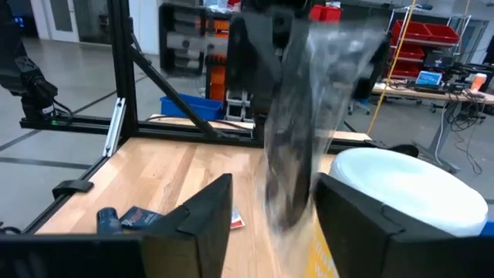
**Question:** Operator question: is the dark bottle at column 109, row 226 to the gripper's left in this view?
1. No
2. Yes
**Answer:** 2.

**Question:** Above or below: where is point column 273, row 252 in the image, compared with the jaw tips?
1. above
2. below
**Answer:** 2.

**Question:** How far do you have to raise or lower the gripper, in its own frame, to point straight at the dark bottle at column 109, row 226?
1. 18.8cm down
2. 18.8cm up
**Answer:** 1.

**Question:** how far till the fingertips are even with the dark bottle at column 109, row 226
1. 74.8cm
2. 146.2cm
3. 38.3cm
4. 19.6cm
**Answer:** 4.

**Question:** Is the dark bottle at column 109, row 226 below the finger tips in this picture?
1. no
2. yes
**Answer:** 2.

